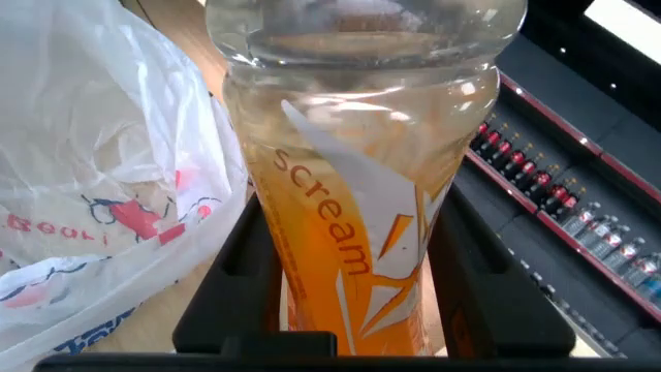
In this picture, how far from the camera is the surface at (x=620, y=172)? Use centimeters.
182 centimeters.

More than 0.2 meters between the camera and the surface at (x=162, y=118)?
Yes.

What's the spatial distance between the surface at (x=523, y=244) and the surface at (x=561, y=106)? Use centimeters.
86 centimeters.

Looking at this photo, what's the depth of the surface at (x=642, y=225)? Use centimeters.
182 centimeters.

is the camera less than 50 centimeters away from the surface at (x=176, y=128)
Yes.

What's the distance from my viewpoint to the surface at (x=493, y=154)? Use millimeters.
2005 millimeters.

